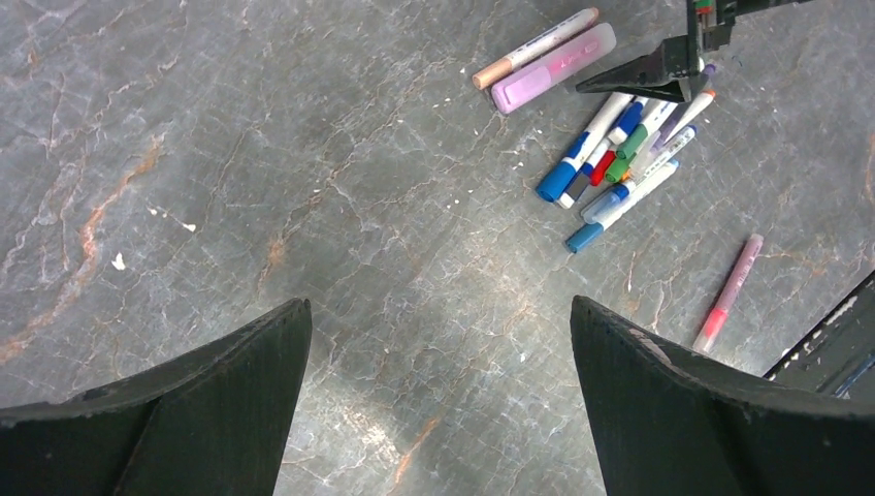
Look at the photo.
Question: Which side would I find the pink highlighter @ 551,69 on relative to my fingers, left or right?
Answer: right

Question: Which side would I find the green cap @ 636,138 on relative to my fingers, left or right?
Answer: right

Question: Which side would I find the pink pen @ 718,314 on relative to my fingers, left or right?
Answer: right

